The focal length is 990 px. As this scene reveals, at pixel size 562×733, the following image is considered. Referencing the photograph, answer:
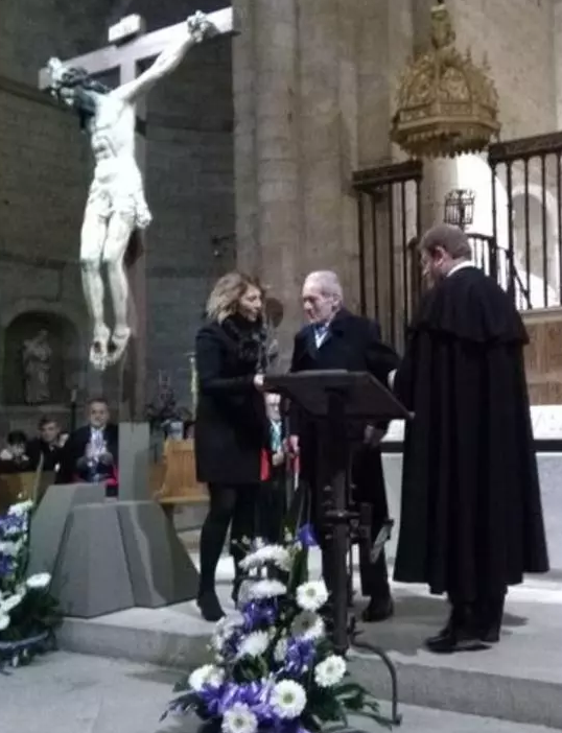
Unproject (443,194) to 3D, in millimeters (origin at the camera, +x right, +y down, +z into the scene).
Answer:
(1576, -1667, 9550)

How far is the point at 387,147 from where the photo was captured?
9535mm

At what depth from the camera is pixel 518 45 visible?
14.0 m

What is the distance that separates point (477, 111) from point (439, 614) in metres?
4.88

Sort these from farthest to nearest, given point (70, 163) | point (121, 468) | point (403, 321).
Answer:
1. point (70, 163)
2. point (403, 321)
3. point (121, 468)

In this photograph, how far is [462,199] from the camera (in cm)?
896

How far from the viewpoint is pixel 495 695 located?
10.8 feet

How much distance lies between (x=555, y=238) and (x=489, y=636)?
11432 millimetres

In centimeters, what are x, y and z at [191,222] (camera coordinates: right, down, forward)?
(-151, -244, 1678)

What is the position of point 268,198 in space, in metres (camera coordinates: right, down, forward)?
(-0.11, -1.59, 9.37)

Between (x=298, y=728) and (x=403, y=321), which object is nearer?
(x=298, y=728)

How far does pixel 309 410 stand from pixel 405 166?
19.0 feet

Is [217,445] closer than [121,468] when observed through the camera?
Yes

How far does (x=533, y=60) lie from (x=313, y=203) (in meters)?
6.96

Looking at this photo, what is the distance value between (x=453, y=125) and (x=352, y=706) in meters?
5.79

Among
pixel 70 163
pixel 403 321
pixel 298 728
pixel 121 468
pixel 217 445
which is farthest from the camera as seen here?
pixel 70 163

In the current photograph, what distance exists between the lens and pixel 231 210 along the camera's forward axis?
55.8 ft

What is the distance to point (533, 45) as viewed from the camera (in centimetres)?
1472

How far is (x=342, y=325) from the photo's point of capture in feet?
13.5

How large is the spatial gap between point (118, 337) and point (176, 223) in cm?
1157

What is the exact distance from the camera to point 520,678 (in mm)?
3242

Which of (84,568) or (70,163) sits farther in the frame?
(70,163)

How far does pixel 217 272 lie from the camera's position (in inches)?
655
